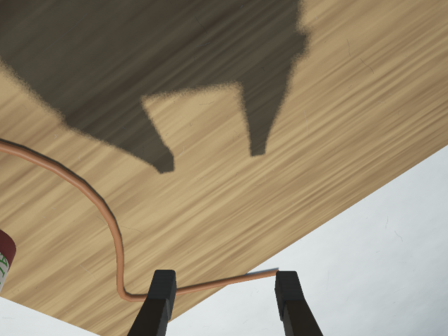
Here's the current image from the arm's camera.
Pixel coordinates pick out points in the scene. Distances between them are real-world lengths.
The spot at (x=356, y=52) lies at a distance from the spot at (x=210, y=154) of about 11.4 centimeters.
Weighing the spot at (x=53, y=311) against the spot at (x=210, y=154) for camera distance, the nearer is the spot at (x=210, y=154).
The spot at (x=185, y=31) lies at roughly 15.3 centimeters from the camera.
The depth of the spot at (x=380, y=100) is 21.1 centimeters.
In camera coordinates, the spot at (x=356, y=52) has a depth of 18.5 centimeters.
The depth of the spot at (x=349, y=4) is 16.8 centimeters.
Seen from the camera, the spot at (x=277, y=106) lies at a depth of 19.1 centimeters.
